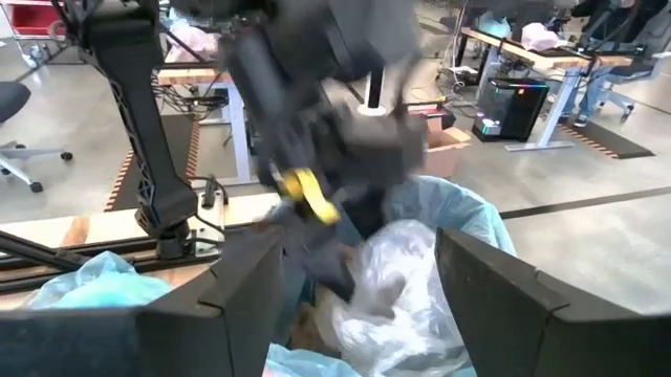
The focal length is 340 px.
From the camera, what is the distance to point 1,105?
1.924 metres

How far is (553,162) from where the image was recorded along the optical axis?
279.2 cm

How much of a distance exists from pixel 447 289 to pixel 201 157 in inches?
106.33

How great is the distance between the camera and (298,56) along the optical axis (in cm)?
20.4

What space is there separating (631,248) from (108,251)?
2.588 meters

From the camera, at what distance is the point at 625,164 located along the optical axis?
9.146ft

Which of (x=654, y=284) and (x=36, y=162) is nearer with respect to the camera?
(x=654, y=284)

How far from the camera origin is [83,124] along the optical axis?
2865 millimetres

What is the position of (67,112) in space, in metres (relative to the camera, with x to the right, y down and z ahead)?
(-2.419, -0.674, 3.032)

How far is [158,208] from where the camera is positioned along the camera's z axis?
1.683ft

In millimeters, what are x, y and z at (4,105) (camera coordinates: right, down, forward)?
(-1916, -474, 1948)

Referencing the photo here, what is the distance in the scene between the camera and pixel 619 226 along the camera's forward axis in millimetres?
2150

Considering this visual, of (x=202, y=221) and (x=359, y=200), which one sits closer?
(x=359, y=200)

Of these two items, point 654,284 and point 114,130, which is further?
point 114,130

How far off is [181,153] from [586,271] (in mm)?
2756

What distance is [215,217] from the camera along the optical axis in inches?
26.83

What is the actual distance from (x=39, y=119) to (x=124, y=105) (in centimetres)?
338.8

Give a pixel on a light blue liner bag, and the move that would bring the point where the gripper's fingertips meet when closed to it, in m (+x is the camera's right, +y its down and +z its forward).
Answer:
[474, 218], offset (0.127, 0.012, 0.223)
